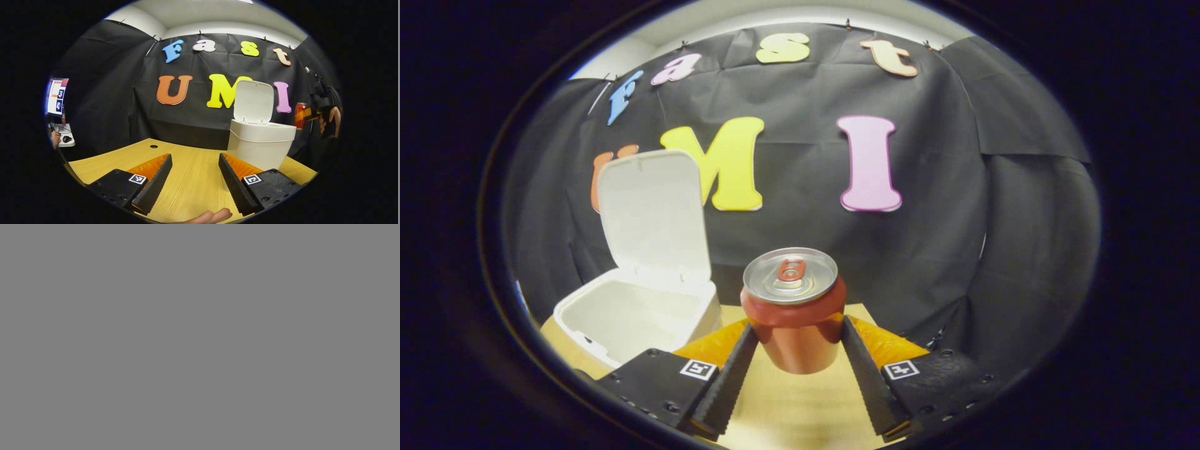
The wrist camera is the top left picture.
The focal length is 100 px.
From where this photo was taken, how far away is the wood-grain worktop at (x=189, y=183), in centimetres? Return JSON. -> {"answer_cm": 26.6}
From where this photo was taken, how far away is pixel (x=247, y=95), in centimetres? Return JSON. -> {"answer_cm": 33.9}
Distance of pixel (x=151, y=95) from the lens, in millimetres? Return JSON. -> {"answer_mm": 733}
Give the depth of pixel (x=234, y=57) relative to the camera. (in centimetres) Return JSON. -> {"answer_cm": 68.2}
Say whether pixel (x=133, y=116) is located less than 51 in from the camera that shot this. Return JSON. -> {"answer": true}
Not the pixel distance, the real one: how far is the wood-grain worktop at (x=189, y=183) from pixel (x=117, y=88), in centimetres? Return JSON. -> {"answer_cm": 87.0}
